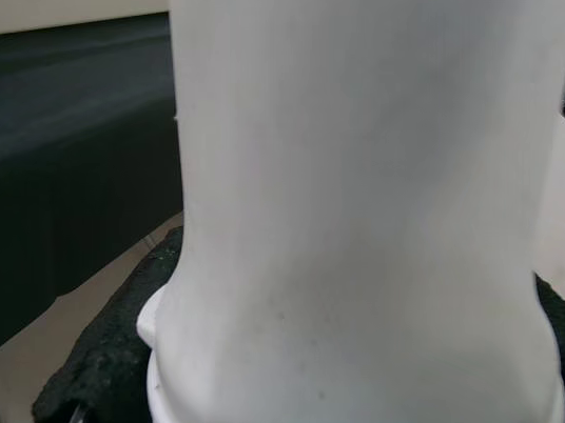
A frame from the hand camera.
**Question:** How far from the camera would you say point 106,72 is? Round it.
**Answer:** 25 centimeters, roughly.

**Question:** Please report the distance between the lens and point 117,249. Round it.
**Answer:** Estimated at 26 centimeters.

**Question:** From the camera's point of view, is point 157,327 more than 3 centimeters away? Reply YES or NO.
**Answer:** YES.

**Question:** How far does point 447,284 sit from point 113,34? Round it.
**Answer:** I'd say 30 centimeters.

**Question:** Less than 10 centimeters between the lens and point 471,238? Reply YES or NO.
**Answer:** YES.

